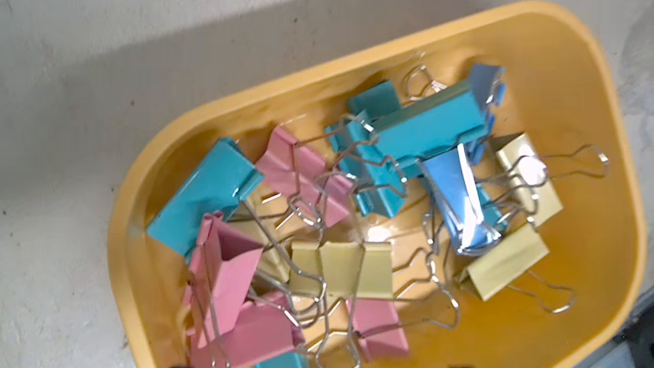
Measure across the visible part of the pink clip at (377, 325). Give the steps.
Physical size ≈ 3.1 cm
Endpoints: (370, 299), (387, 356)
Size in pixels = √((387 − 370)² + (356 − 299)²) = 59 px
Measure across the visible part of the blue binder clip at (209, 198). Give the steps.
Physical size ≈ 4.8 cm
Endpoints: (169, 247), (244, 156)
Size in pixels = √((244 − 169)² + (247 − 156)²) = 118 px
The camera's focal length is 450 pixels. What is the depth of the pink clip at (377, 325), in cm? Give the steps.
Depth = focal length × physical size / size in pixels = 450 × 3.1 / 59 = 23.6 cm
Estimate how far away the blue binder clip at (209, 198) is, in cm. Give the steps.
Depth = focal length × physical size / size in pixels = 450 × 4.8 / 118 = 18.3 cm
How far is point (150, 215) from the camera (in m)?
0.20
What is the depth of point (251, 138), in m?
0.22
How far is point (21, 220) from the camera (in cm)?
19.2
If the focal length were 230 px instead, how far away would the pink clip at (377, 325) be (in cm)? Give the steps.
Depth = focal length × physical size / size in pixels = 230 × 3.1 / 59 = 12.1 cm
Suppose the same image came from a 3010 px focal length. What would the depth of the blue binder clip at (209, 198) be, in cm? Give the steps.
Depth = focal length × physical size / size in pixels = 3010 × 4.8 / 118 = 122.4 cm
